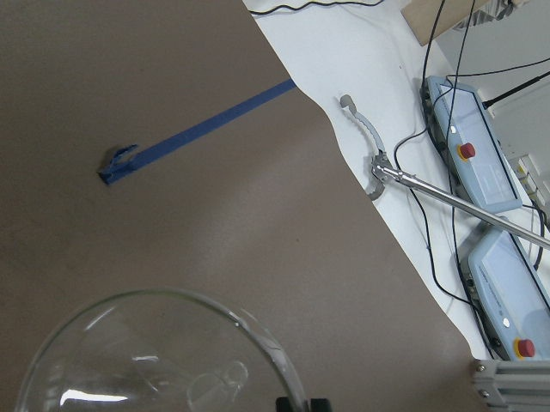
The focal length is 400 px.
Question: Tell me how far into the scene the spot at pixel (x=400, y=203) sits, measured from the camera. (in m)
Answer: 0.651

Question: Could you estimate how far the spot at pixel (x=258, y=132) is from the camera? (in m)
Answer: 0.353

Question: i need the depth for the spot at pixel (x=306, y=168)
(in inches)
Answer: 14.8

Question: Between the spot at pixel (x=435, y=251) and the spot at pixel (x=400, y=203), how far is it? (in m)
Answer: 0.104

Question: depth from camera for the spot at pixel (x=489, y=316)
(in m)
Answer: 0.659

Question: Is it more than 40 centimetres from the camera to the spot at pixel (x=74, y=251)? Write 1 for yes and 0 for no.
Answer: 0

